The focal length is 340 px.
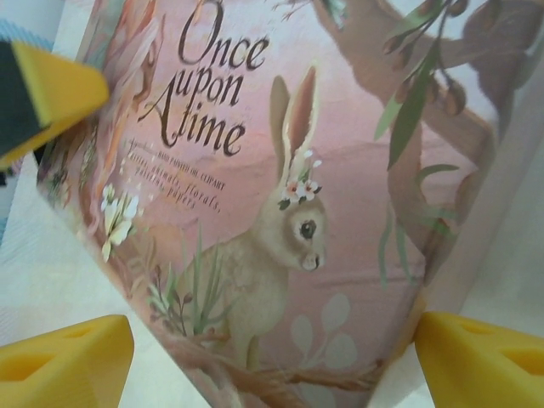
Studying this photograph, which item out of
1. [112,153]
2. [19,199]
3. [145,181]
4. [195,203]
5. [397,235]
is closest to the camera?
[397,235]

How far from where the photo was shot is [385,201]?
0.074 m

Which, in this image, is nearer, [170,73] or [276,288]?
[276,288]

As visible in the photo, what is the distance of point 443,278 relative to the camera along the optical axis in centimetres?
8.6

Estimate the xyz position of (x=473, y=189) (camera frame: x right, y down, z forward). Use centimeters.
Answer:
(4.2, -0.3, 6.8)

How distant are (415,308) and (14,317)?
58.0 centimetres

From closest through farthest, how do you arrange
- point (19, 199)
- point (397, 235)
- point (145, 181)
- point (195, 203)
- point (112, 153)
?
point (397, 235)
point (195, 203)
point (145, 181)
point (112, 153)
point (19, 199)

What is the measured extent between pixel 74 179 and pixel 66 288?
24.8 centimetres

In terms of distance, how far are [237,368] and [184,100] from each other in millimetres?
95

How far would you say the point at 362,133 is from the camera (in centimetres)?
7.9

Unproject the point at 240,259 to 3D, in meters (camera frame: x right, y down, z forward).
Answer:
(-0.008, 0.015, 0.095)

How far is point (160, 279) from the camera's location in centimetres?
11.7

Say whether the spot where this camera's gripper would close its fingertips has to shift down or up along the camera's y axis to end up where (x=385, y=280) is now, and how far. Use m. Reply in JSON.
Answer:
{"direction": "up", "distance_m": 0.019}

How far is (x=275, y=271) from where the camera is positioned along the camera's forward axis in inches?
3.43

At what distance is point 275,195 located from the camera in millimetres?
90

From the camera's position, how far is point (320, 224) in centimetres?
8.2

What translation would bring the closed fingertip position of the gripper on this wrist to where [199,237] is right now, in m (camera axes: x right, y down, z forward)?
(-0.024, -0.025, 0.014)

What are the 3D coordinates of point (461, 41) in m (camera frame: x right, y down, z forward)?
(0.040, -0.034, 0.068)

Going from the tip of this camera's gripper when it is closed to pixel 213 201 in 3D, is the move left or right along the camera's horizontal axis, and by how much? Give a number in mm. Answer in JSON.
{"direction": "left", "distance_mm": 19}

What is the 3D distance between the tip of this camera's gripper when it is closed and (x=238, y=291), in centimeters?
1.5

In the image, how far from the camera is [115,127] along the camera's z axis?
0.163 meters

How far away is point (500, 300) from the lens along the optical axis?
0.407 feet

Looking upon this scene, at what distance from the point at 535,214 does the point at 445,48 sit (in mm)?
88

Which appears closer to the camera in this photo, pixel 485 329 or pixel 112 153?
pixel 485 329

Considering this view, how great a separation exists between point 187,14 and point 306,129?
0.088 m

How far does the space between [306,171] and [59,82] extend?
0.415ft

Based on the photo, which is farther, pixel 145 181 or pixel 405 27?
pixel 145 181
